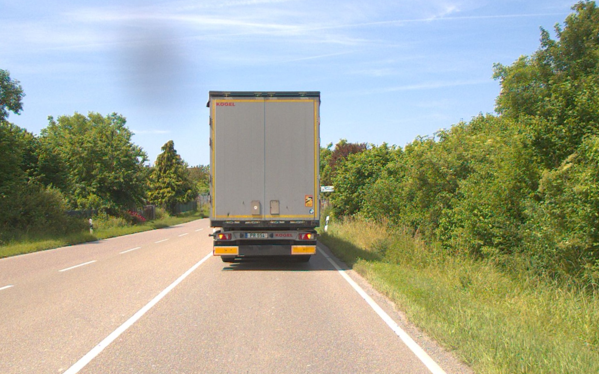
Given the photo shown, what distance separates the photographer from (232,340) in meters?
7.80

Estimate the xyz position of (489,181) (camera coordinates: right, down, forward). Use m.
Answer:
(4.98, -0.13, 18.28)

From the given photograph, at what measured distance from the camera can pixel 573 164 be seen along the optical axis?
1158 cm

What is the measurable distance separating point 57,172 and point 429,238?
854 inches

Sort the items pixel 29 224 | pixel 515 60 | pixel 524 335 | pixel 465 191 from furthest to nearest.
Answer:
pixel 515 60, pixel 29 224, pixel 465 191, pixel 524 335

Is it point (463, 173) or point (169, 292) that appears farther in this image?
point (463, 173)

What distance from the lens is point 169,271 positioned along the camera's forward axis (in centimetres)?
1598

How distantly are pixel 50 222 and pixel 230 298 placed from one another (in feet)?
75.2

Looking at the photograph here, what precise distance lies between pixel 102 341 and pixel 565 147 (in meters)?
10.5

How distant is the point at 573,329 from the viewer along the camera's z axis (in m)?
8.82

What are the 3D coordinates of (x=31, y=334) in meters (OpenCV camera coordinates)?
(-3.12, 1.64, 7.91)

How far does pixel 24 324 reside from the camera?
8.75m

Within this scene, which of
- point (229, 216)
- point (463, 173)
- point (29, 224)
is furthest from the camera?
point (29, 224)

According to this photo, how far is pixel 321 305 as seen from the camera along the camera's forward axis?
34.7 feet

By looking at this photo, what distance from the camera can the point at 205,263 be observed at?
17952 millimetres

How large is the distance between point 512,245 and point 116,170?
122ft

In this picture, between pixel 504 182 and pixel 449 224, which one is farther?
pixel 449 224

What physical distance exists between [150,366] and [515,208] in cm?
1210

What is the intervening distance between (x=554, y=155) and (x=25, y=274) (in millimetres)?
12099

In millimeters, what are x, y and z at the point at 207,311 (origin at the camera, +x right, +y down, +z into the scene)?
(-1325, 1712, 9897)

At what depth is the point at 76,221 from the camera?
1480 inches

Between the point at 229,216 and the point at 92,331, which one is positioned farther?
the point at 229,216

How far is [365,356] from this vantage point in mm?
6939
